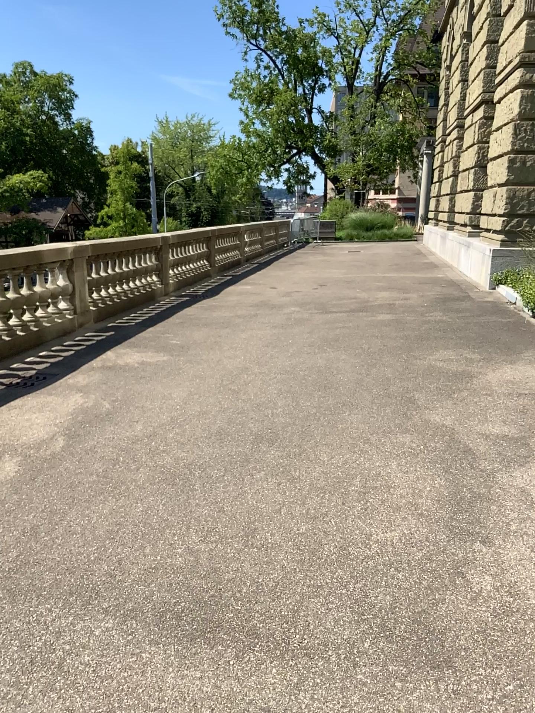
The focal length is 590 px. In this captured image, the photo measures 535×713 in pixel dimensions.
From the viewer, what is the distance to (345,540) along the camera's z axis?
8.94 ft

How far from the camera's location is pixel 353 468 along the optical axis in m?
3.45

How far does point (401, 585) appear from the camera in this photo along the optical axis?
2410mm

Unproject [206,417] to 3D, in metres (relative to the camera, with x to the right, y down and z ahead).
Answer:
(-0.43, 0.50, 4.27)

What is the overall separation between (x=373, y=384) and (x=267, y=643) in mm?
3053

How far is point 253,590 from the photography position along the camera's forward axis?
7.83ft

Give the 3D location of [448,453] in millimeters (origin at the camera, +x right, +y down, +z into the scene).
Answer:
(1100, 636, 3592)

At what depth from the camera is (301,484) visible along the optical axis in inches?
129

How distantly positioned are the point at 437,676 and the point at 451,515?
1.05m

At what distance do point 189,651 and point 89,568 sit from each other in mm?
682

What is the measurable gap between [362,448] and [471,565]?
124cm

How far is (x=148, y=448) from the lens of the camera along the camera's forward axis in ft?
12.3

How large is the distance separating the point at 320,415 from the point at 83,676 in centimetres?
262

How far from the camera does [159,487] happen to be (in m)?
3.22

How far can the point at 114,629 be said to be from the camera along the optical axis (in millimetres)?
2174

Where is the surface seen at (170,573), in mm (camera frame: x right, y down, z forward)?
(-403, 942, 2488)

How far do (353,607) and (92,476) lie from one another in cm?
173

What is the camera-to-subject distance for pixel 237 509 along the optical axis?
3004 millimetres
